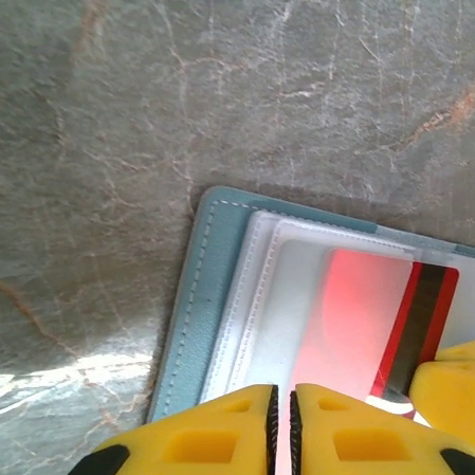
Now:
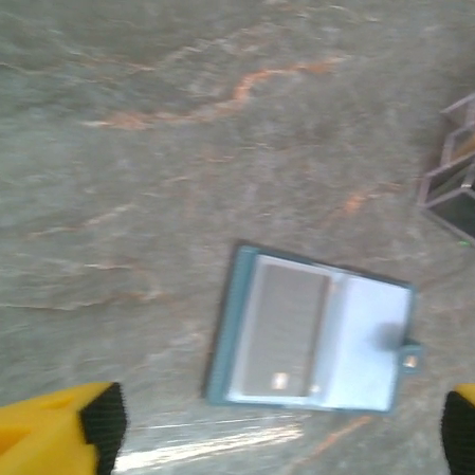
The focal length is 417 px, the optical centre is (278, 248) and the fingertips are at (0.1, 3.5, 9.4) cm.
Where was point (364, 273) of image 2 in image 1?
[458, 245]
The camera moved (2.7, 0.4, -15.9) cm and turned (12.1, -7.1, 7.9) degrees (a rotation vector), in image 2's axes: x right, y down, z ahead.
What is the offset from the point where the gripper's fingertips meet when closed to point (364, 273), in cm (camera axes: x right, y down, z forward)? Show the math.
Match in image 1: (458, 245)
Lens distortion: small
Without the rotation = (458, 245) rotated by (-12.1, 7.1, -7.9) degrees = (530, 306)
Parallax in x = 530 − 364 = 166 px
Pixels from centre = 530 − 278 = 252 px
Depth = (focal length × move right − pixels from centre × move ahead) ÷ parallax = (417 × 2.7 − 252 × (-15.9)) ÷ 166 = (1125.9 − (-4006.8)) ÷ 166 = 5132.7 ÷ 166 = 30.9 cm
Right of the camera = (x − centre x) × depth ÷ focal length = (364 − 278) × 30.9 ÷ 417 = 6.4 cm
Down from the camera = (y − centre y) × depth ÷ focal length = (273 − 248) × 30.9 ÷ 417 = 1.9 cm
From the fingertips = (right, down, depth) − fingertips = (6.4, 1.9, 30.9) − (0.1, 3.5, 9.4) = (6.3, -1.6, 21.5) cm
If I closed now, would that point be between the fingertips? no
